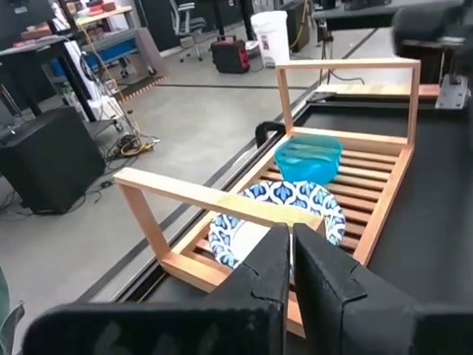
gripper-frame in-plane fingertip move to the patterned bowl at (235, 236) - Left 4.8 cm, down 17.5 cm
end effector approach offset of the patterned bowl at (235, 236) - 30.5 cm
